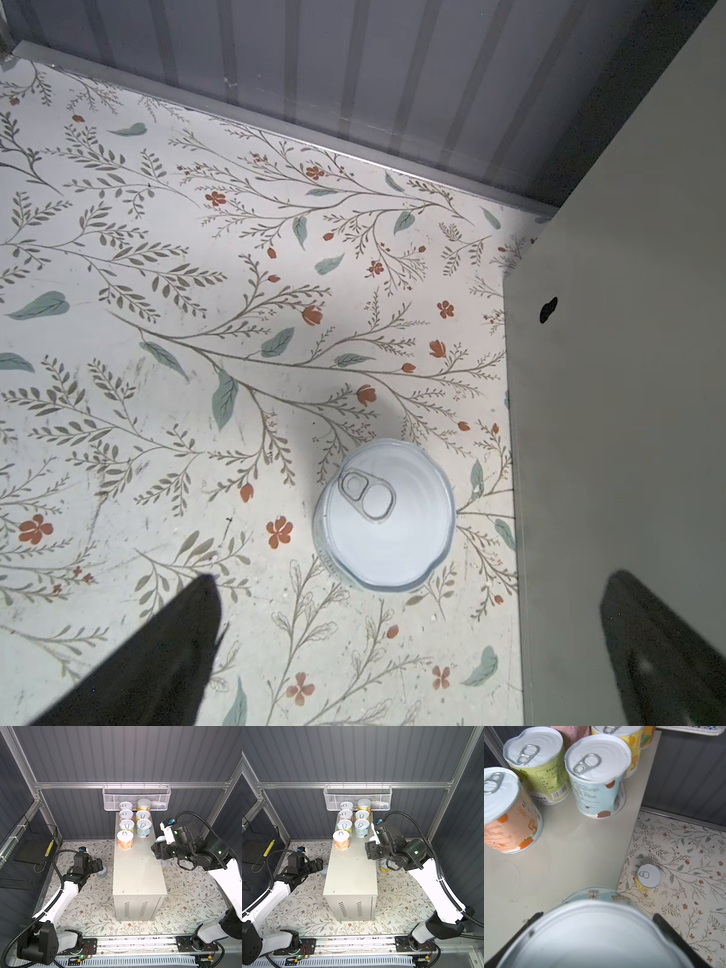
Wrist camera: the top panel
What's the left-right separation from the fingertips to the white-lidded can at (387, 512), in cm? Left by 1.1 cm
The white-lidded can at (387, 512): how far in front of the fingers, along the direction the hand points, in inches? 4.0 in
